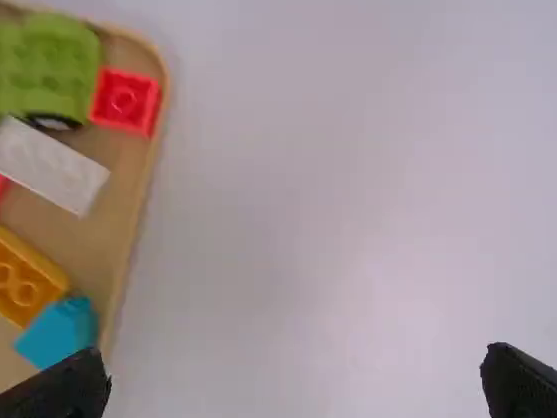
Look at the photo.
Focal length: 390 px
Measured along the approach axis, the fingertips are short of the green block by 16.5 cm.
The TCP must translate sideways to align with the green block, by 13.6 cm to the left.
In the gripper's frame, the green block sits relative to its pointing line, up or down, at 5.7 cm up.
